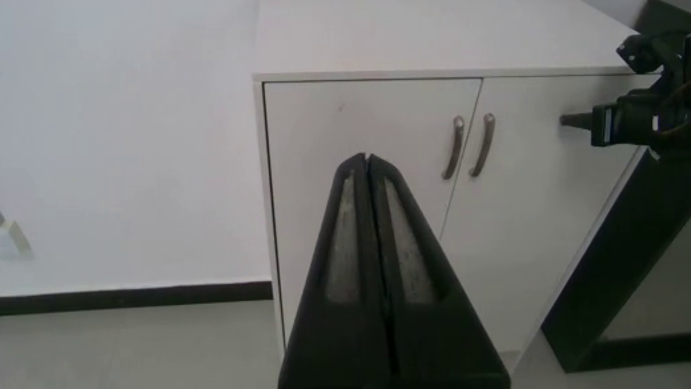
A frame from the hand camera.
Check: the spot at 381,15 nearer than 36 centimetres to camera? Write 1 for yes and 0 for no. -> 0
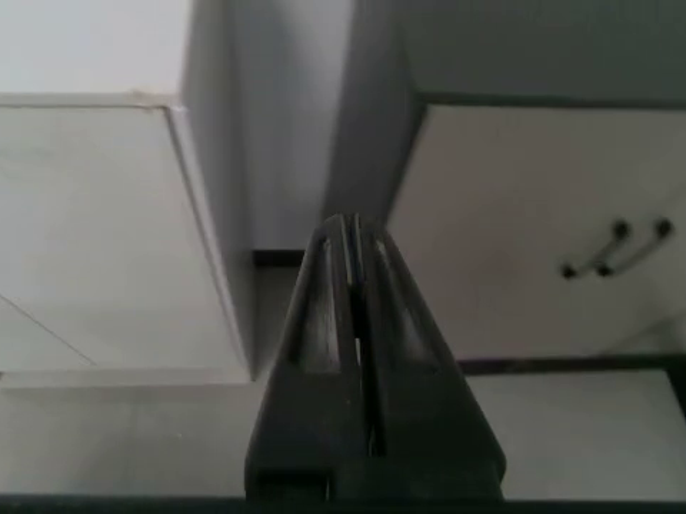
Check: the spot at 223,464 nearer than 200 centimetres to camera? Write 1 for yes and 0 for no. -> 1
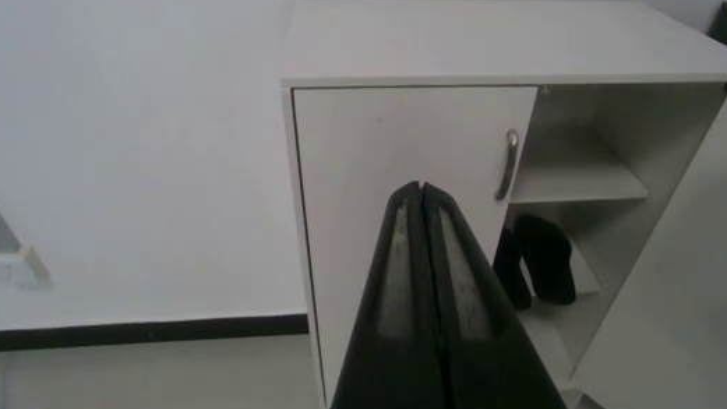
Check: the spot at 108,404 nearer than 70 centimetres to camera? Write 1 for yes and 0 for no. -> 0
